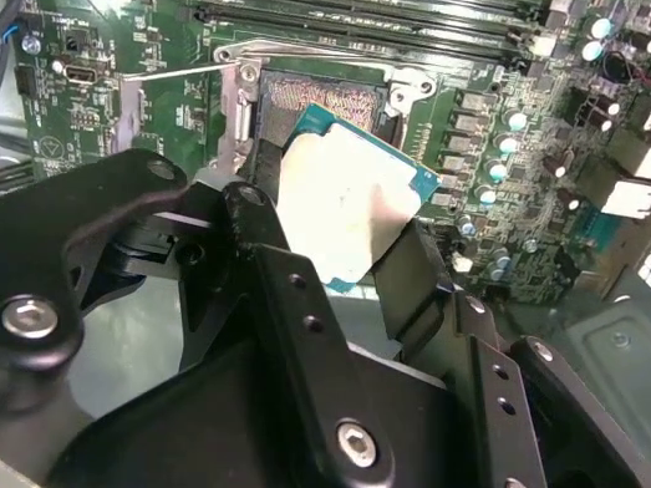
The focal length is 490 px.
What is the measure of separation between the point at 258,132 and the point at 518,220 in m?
0.150

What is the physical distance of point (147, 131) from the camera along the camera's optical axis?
0.791ft

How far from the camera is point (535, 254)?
0.288 m

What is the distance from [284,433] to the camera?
65 mm

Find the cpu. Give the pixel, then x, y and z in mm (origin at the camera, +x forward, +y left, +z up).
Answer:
[345,209], at (144, -6, 10)

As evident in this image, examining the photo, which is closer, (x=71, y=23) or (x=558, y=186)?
(x=71, y=23)

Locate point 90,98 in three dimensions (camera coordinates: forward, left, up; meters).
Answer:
(0.231, 0.114, 0.070)

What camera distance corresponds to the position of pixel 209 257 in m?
0.108

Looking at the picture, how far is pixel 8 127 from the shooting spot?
0.831ft

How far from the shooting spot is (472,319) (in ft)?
0.379

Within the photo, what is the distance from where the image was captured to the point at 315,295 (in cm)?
8.6

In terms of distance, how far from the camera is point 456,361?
0.100 metres

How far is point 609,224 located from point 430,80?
0.126 m

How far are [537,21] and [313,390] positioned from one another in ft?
0.662

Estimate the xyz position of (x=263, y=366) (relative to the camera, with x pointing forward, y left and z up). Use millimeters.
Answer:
(75, 10, -19)

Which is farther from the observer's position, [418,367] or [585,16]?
[585,16]

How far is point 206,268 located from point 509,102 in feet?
0.614

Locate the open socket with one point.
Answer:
(320, 95)

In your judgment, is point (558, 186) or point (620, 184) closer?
point (620, 184)
